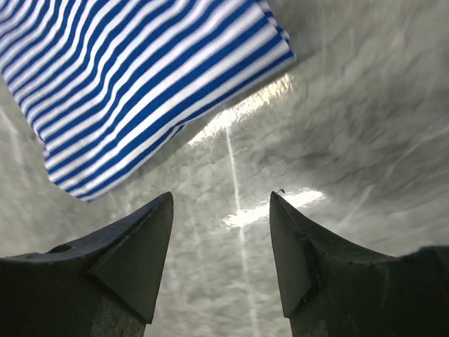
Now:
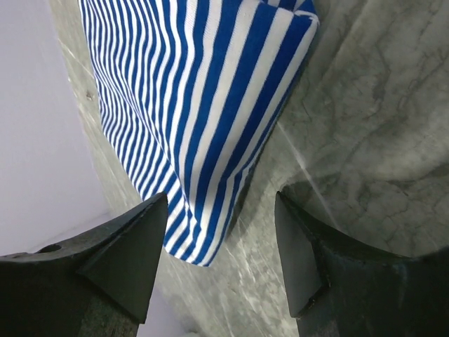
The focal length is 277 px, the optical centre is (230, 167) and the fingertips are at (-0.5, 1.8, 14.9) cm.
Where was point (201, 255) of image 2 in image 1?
[97, 189]
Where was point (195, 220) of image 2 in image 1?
[117, 153]
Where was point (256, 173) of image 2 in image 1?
[184, 130]
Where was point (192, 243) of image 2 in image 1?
[91, 176]
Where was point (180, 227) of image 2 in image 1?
[83, 157]
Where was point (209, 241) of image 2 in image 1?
[118, 176]
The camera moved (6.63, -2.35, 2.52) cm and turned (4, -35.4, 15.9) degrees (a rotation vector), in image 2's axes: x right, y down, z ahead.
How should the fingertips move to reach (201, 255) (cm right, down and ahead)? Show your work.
In image 1: (97, 189)
Lens distortion: small
Corrected for the turn = (97, 189) rotated by (-4, 35.4, -15.9) degrees = (288, 216)
Disparity in x = 288 - 201 = 87 px
Pixels from centre = 288 - 230 = 58 px
Depth = (focal length * move right - pixels from centre * move ahead) / disparity = (277 * 6.63 - 58 * 2.52) / 87 = (1836.51 - 146.16) / 87 = 1690.35 / 87 = 19.4 cm
Right of the camera = (x - centre x) * depth / focal length = (201 - 230) * 19.4 / 277 = -2.0 cm
Down from the camera = (y - centre y) * depth / focal length = (255 - 167) * 19.4 / 277 = 6.2 cm
Offset = (right, down, depth) - fingertips = (-2.0, 6.2, 19.4) - (-0.5, 1.8, 14.9) = (-1.5, 4.4, 4.5) cm
Would closing now pinch that exact spot? no
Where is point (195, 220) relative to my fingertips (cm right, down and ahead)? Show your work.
In image 1: (117, 153)
Lens distortion: small
Corrected for the turn = (117, 153) rotated by (-4, 35.4, -15.9) degrees = (296, 179)
Disparity in x = 296 - 195 = 101 px
Pixels from centre = 296 - 230 = 66 px
Depth = (focal length * move right - pixels from centre * move ahead) / disparity = (277 * 6.63 - 66 * 2.52) / 101 = (1836.51 - 166.32) / 101 = 1670.19 / 101 = 16.5 cm
Right of the camera = (x - centre x) * depth / focal length = (195 - 230) * 16.5 / 277 = -2.1 cm
Down from the camera = (y - centre y) * depth / focal length = (220 - 167) * 16.5 / 277 = 3.2 cm
Offset = (right, down, depth) - fingertips = (-2.1, 3.2, 16.5) - (-0.5, 1.8, 14.9) = (-1.6, 1.4, 1.6) cm
Would closing now pinch that exact spot? no
